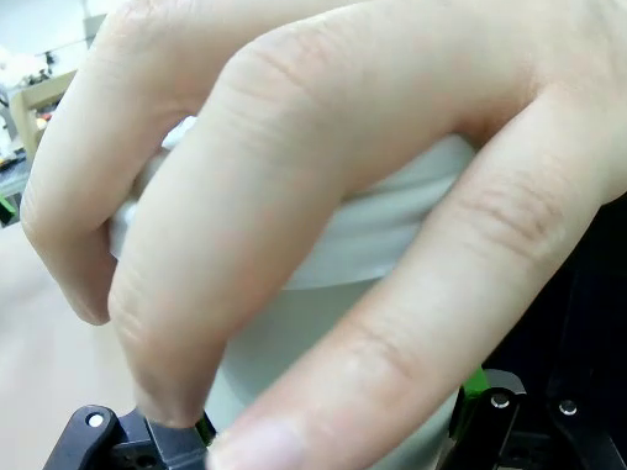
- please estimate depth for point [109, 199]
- About 3.1 in
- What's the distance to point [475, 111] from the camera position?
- About 2.6 in
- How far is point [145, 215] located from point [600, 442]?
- About 4.0 in
